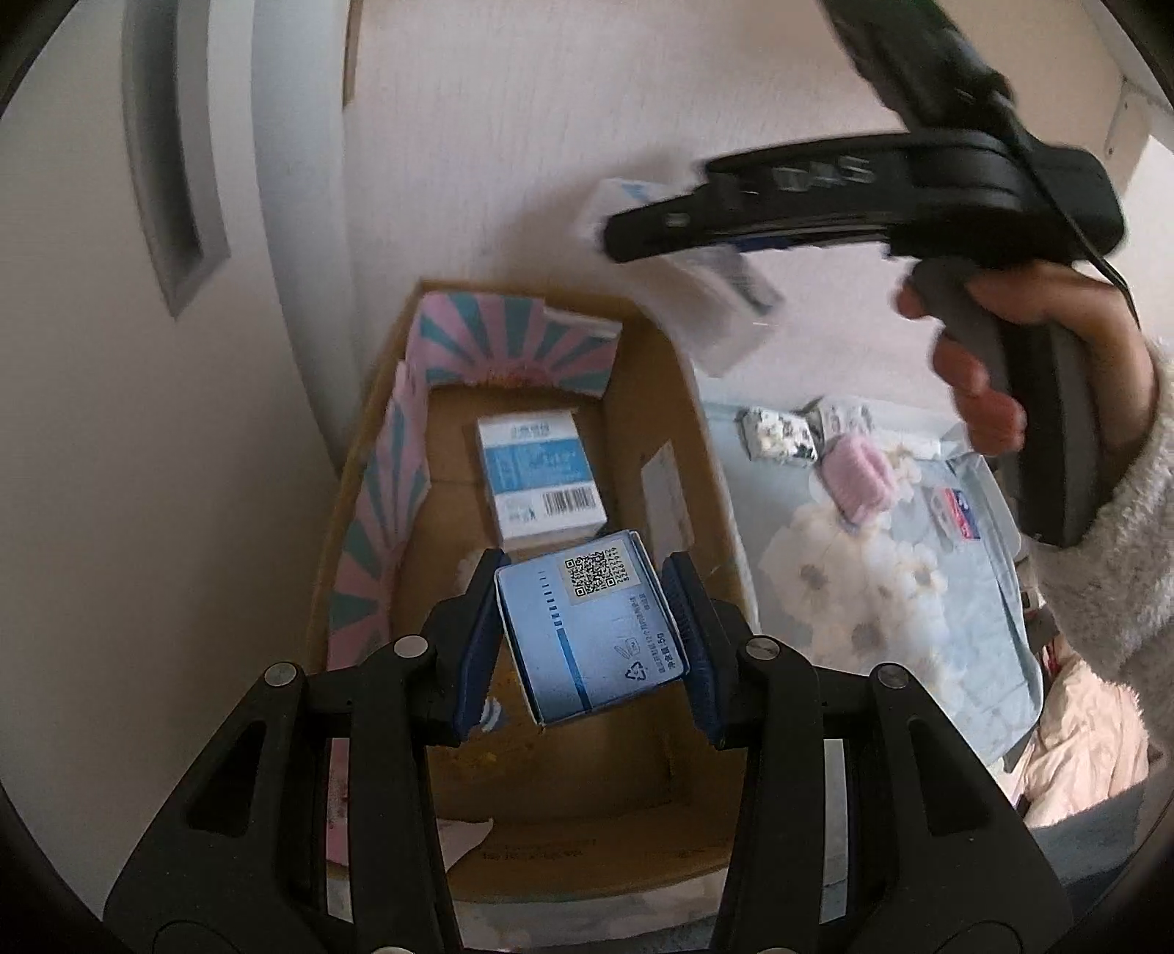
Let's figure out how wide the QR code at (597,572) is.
~1.0 cm.
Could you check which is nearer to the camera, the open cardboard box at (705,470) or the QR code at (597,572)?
The QR code.
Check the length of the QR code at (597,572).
~1.6 cm.
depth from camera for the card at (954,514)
~38.6 cm.
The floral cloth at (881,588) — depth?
~32.4 cm.
